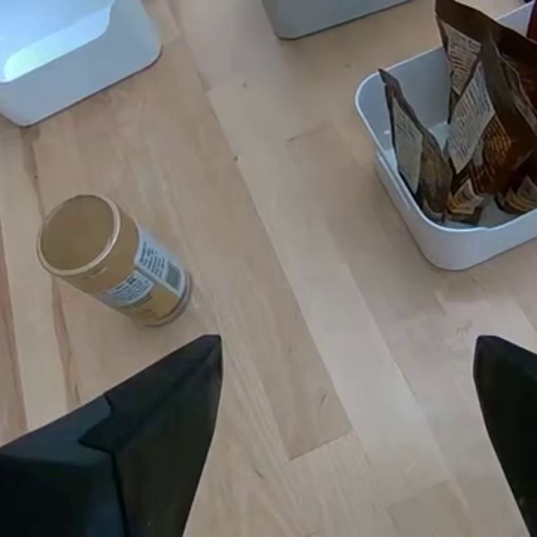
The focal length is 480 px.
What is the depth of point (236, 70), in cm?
48.0
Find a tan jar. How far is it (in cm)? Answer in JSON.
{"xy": [97, 252], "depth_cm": 29.6}
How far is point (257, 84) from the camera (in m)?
0.47
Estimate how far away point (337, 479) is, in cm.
31.5
